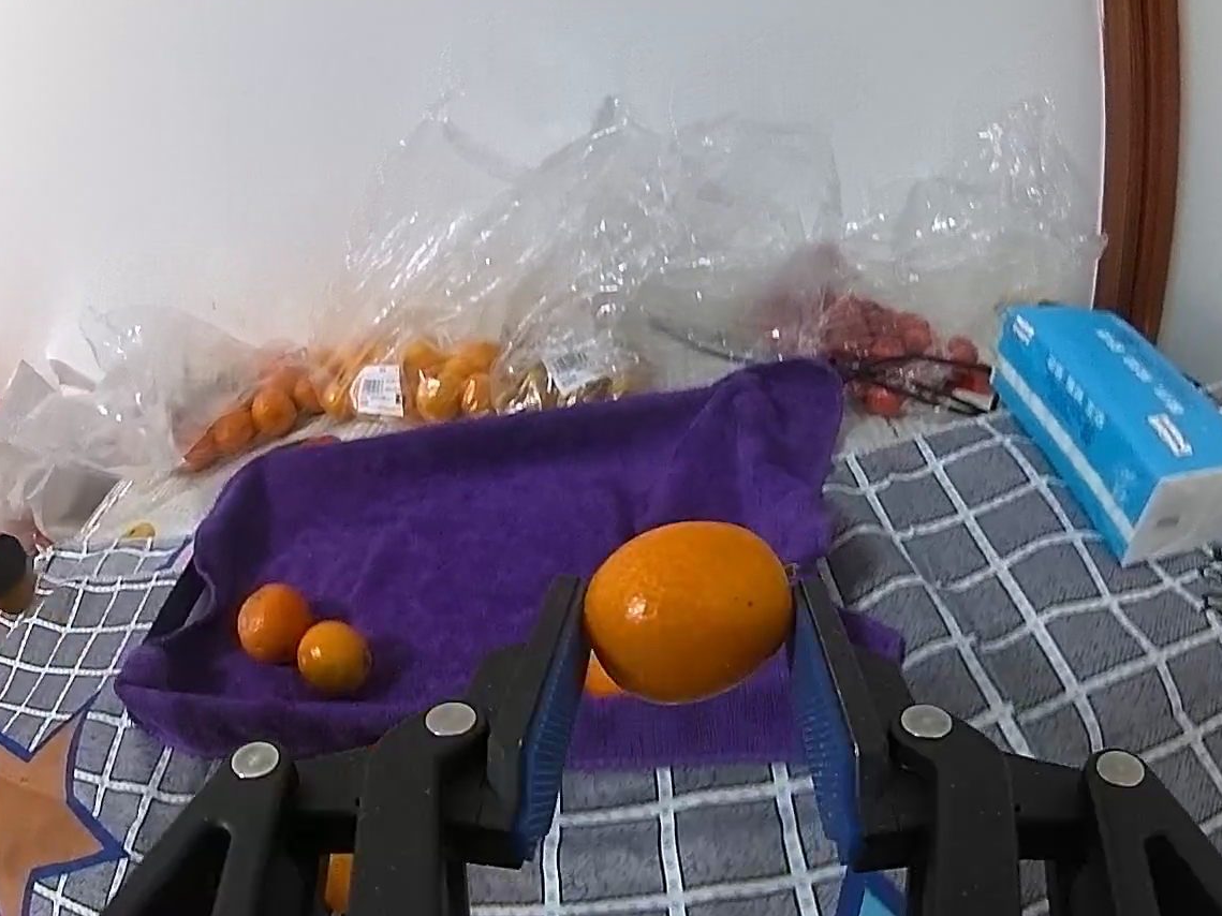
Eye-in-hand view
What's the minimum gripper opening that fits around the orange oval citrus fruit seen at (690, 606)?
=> 0.035 metres
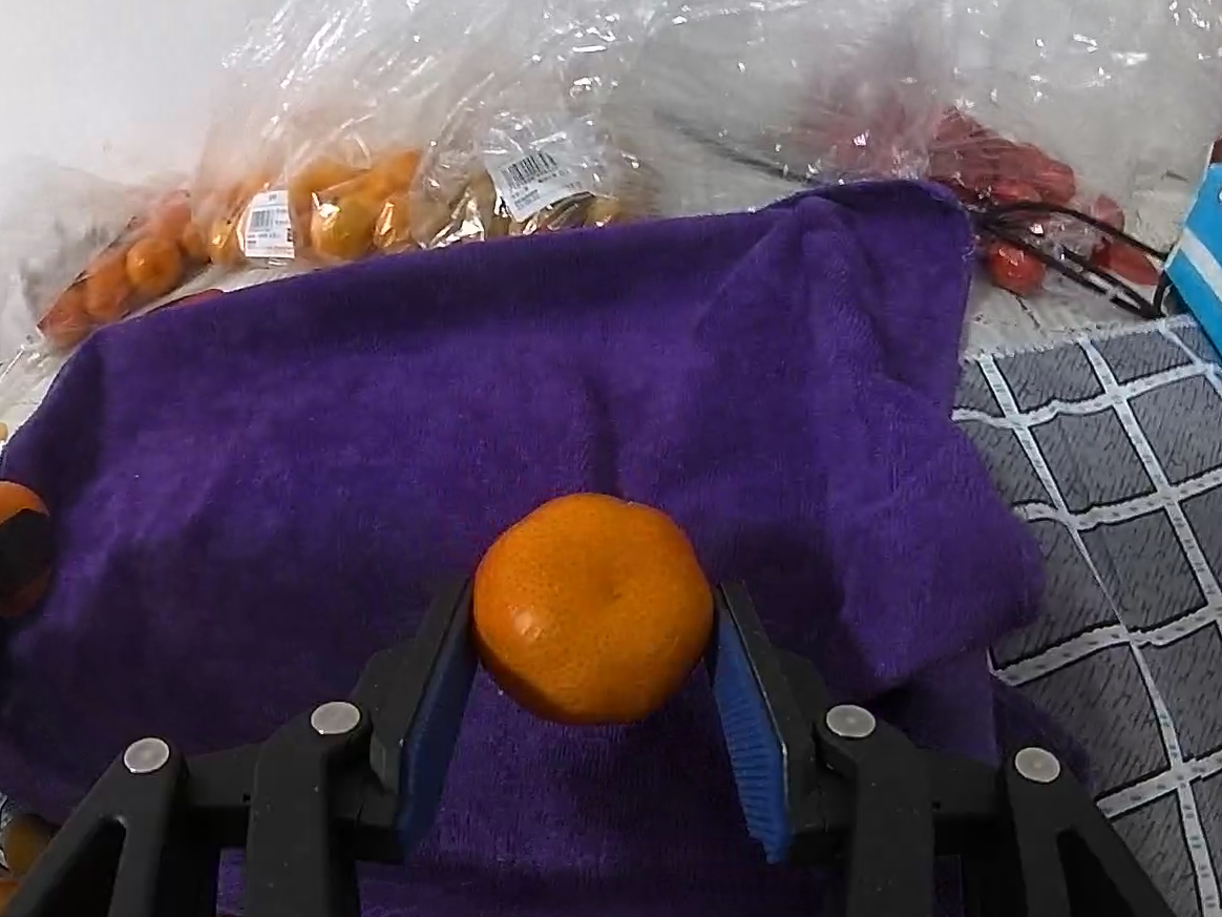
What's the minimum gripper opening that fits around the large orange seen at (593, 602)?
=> 0.041 metres
